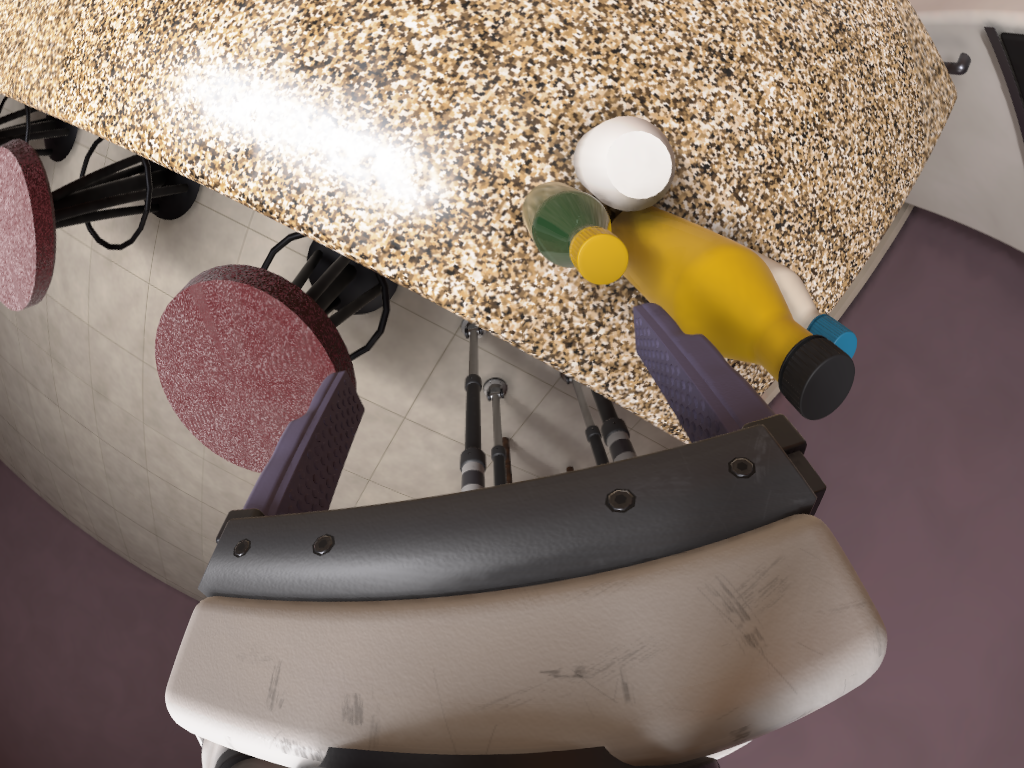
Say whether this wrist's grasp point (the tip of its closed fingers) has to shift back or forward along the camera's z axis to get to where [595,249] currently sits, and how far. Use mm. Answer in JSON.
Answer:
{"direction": "forward", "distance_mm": 70}

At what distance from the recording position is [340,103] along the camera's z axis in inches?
12.44

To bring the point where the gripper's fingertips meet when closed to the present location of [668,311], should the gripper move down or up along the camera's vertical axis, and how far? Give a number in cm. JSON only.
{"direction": "up", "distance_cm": 4.3}

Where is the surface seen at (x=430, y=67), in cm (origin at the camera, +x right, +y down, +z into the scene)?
(-7.9, -30.6, 30.6)

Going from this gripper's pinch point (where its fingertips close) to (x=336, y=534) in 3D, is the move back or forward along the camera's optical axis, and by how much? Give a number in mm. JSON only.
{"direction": "back", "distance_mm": 88}

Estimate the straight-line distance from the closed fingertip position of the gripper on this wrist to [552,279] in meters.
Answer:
0.31

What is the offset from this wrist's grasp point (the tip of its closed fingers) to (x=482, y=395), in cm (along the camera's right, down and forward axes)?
(-11.1, 5.6, 149.8)

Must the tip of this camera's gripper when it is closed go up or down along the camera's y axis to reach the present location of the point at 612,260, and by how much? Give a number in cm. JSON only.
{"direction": "up", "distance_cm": 6.3}

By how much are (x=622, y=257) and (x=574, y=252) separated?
0.094 feet

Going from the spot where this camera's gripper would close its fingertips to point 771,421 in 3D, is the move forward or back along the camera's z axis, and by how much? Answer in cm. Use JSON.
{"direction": "back", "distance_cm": 7.5}

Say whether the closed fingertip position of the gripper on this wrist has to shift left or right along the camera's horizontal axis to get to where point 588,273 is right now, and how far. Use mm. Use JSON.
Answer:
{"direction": "right", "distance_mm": 53}

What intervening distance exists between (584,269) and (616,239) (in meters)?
0.03

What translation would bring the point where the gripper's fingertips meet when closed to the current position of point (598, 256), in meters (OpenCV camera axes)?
(0.058, -0.065, 0.072)

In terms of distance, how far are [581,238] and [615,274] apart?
0.03m

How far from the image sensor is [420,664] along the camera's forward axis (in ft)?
0.14

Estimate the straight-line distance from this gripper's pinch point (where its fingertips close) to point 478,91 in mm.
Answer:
324

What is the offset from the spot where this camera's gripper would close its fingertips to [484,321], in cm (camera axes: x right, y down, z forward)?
(-2.3, -6.2, 30.7)

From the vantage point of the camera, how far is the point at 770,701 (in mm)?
28

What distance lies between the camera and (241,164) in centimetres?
33.3

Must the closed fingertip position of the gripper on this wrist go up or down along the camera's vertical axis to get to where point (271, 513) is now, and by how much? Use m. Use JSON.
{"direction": "down", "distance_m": 0.043}
